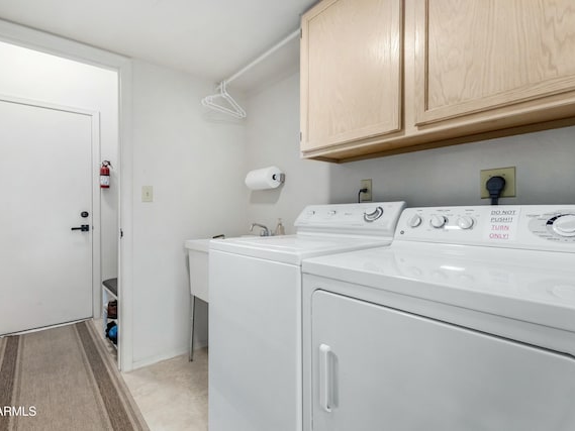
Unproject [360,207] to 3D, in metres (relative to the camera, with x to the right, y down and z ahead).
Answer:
(0.37, -0.04, 1.49)

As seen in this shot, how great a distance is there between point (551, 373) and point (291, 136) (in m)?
1.93

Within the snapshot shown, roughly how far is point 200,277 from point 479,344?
178 centimetres

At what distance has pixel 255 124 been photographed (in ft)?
8.30

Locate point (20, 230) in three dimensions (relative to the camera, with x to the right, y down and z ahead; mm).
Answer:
(-2378, 135, 2589)

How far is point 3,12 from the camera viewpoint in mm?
1551

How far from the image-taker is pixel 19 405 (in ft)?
5.29

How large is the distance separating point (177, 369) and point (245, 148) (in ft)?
6.03

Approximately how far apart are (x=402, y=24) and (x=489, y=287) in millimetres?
1056

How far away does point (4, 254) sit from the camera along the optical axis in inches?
99.2

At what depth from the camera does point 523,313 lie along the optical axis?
1.65 feet

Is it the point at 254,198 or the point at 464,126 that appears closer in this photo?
the point at 464,126

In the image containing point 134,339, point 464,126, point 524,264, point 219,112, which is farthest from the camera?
point 219,112

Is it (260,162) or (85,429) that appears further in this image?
(260,162)

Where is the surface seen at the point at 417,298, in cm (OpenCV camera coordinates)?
(29, 18, 64)

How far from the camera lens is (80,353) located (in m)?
2.22

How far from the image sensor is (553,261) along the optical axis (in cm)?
84

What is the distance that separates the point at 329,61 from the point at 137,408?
212 cm

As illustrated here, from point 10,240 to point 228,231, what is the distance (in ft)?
6.27

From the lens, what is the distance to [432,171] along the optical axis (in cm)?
138

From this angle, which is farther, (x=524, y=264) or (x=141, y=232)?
(x=141, y=232)

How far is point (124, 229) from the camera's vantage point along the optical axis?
6.64ft

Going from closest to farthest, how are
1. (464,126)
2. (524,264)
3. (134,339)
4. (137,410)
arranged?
(524,264), (464,126), (137,410), (134,339)
